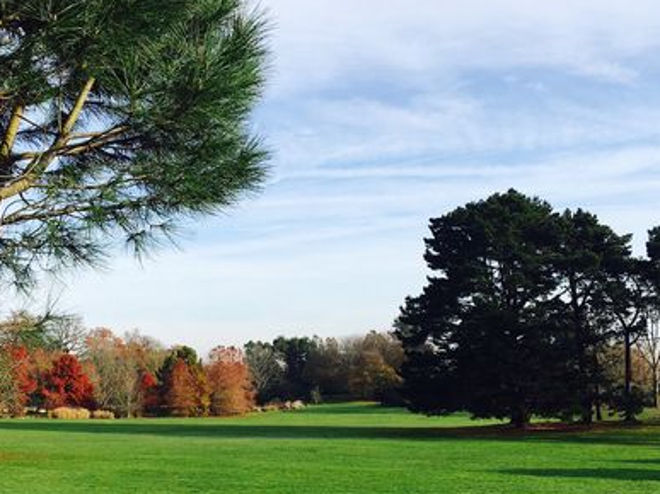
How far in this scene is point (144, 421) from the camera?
5852cm

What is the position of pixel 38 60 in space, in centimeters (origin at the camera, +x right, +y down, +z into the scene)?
(-160, -103, 471)

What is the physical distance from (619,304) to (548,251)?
155 inches

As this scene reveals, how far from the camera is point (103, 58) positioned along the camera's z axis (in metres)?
4.72

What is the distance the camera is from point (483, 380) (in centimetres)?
3868

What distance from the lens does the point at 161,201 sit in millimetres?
5726

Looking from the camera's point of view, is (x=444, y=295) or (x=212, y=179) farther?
(x=444, y=295)

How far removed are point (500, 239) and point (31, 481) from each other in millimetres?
25810

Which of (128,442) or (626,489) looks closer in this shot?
(626,489)

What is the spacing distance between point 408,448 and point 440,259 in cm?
1251

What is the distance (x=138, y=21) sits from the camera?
4624mm

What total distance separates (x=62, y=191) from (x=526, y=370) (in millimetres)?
35278

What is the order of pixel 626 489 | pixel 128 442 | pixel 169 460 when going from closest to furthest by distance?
pixel 626 489 < pixel 169 460 < pixel 128 442

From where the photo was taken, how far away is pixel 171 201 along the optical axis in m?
5.72

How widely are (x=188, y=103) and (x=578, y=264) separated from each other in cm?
3683

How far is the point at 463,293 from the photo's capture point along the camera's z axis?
40269 mm

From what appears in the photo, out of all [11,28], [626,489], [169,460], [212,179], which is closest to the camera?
[11,28]

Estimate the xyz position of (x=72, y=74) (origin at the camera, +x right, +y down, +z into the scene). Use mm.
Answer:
(-1459, -980, 4865)

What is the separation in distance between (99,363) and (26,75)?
225 ft

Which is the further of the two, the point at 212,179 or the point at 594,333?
the point at 594,333

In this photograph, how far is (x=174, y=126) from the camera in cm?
540

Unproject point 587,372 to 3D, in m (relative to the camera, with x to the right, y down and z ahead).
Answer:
(11.43, 5.56, 39.82)

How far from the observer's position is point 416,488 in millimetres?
18260
